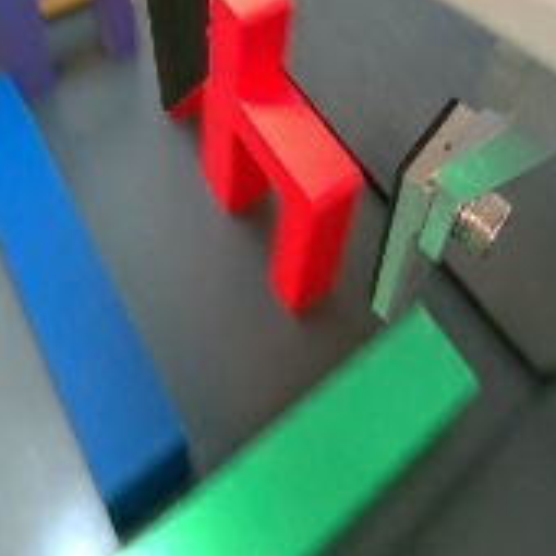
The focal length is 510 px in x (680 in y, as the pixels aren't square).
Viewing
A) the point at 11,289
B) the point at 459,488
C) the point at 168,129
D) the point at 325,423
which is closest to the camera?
the point at 325,423

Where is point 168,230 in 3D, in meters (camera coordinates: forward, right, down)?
(0.297, -0.064, -0.021)

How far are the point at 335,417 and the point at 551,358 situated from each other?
0.132 m

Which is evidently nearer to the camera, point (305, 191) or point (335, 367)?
point (305, 191)

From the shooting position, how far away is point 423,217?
11.4 cm

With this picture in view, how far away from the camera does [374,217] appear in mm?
322

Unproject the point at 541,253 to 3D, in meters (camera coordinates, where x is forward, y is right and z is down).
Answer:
(0.277, 0.139, -0.010)

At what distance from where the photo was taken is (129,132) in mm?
329

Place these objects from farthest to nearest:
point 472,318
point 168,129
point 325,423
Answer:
point 168,129, point 472,318, point 325,423

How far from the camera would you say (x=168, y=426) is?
20.5 cm

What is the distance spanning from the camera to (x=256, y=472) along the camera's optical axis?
0.202 m

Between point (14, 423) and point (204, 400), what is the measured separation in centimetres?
9.0

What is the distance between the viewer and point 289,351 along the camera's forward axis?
0.271 metres

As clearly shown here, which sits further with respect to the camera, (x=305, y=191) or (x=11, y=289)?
(x=11, y=289)

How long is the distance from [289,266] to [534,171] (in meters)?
0.137

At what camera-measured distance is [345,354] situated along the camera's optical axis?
275 millimetres

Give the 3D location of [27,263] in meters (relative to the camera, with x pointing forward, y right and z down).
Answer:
(0.231, -0.117, -0.005)

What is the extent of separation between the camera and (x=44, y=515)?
8.56 inches

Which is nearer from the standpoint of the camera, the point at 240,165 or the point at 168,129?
the point at 240,165

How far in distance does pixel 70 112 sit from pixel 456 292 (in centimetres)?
25.9

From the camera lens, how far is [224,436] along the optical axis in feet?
0.806

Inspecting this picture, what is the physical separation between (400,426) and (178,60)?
0.469 feet

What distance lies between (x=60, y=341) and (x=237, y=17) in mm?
134
